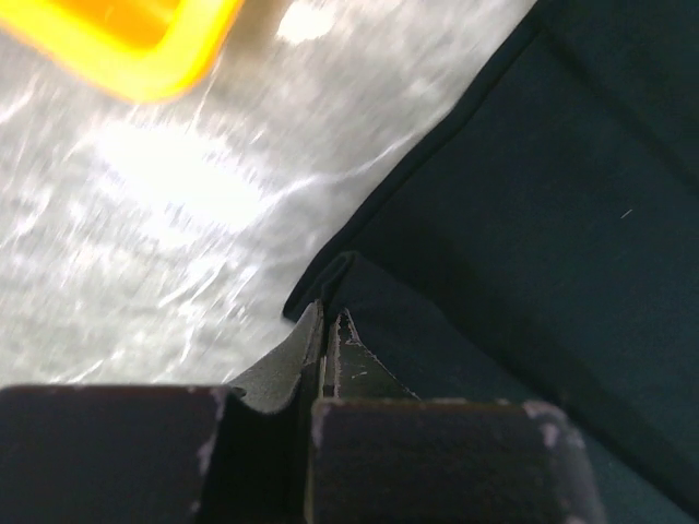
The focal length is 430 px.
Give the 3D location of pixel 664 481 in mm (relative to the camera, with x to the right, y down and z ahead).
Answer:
(204, 140, 272)

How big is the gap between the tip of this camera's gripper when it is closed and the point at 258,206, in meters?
0.07

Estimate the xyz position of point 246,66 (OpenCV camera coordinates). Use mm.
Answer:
(-40, -79, 169)

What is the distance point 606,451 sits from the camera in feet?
0.86

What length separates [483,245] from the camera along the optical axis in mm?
204

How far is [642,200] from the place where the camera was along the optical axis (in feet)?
0.66

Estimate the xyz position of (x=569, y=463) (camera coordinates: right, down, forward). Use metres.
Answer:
(0.016, 0.014, 0.030)

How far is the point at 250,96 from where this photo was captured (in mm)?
173

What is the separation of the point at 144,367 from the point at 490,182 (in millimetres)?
196

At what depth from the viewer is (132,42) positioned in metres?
0.11

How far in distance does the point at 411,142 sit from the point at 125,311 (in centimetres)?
15.9

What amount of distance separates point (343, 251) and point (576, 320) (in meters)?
0.13

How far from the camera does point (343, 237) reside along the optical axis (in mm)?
201

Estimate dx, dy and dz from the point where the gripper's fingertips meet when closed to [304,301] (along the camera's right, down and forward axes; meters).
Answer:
(-0.016, 0.001, 0.064)

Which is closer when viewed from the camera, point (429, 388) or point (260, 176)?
point (260, 176)

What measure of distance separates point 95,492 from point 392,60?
17.7 cm

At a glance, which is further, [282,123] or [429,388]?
[429,388]

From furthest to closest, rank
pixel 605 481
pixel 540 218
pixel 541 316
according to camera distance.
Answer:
1. pixel 605 481
2. pixel 541 316
3. pixel 540 218

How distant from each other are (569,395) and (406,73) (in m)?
0.20

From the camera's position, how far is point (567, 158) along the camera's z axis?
0.19 meters

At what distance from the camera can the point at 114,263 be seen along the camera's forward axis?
198 millimetres

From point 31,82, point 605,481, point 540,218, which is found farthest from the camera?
point 605,481

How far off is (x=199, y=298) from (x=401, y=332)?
0.335 ft

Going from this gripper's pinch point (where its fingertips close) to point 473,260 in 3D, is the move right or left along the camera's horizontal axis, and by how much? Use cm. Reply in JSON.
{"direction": "right", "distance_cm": 6.7}

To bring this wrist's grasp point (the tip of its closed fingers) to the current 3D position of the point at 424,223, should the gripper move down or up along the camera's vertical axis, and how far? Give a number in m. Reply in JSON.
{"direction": "up", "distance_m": 0.037}

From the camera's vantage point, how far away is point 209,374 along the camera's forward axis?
0.23 m

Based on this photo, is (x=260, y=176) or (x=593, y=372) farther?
(x=593, y=372)
